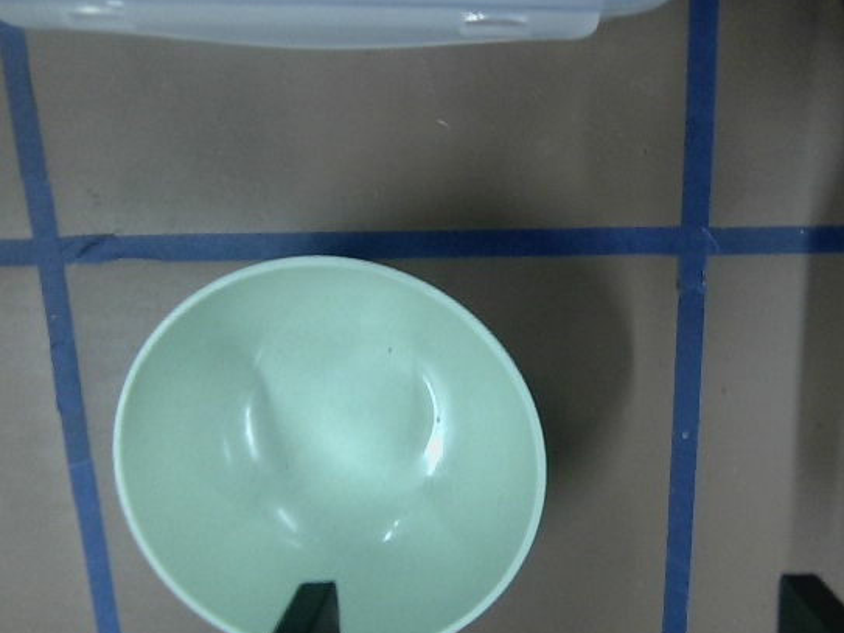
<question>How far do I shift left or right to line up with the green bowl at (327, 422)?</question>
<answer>Left by 7.9 cm.</answer>
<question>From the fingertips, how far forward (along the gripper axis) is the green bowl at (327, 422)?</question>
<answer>11.9 cm.</answer>
